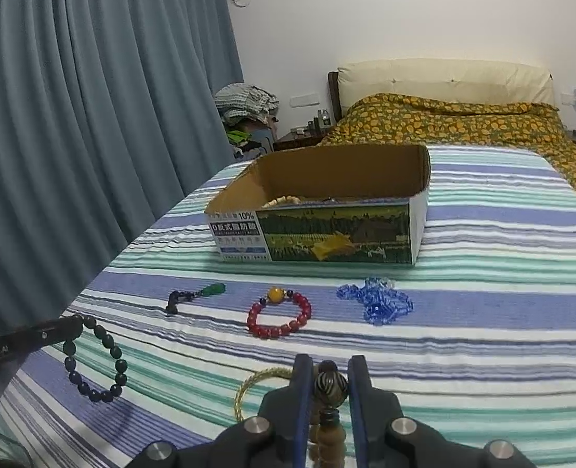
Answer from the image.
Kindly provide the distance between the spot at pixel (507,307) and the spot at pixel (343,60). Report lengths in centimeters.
Roughly 248 centimeters.
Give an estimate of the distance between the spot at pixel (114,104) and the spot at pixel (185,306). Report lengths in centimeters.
Somewhere around 154 centimeters.
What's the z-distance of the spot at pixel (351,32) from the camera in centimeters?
Its depth is about 211 centimeters.
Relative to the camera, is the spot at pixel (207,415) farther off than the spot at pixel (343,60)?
no
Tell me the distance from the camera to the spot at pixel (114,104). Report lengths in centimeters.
Close to 143 centimeters.
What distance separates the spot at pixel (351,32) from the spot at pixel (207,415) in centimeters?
It's about 261 centimeters.
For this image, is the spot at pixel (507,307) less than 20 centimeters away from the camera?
no
